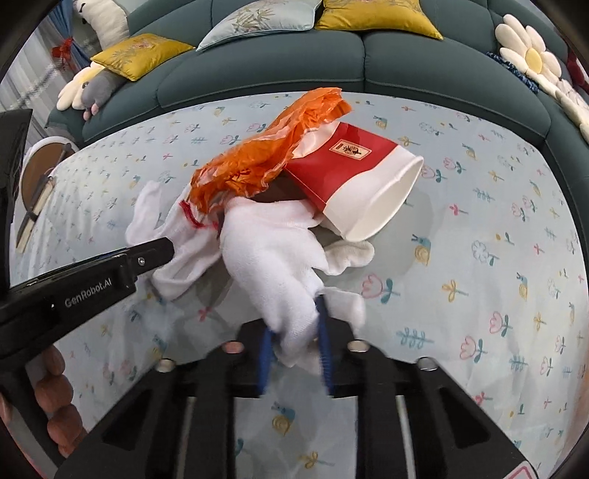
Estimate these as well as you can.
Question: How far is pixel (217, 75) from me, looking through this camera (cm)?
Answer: The camera is 51.2 centimeters from pixel (217, 75).

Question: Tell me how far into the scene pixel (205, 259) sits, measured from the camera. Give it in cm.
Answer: 14.4 centimeters.

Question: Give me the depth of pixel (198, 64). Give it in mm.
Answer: About 523 millimeters from the camera.

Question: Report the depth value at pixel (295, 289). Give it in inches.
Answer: It's 3.7 inches away.

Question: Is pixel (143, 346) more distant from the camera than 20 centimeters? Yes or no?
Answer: No.

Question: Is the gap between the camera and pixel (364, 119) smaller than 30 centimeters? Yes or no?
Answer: Yes.

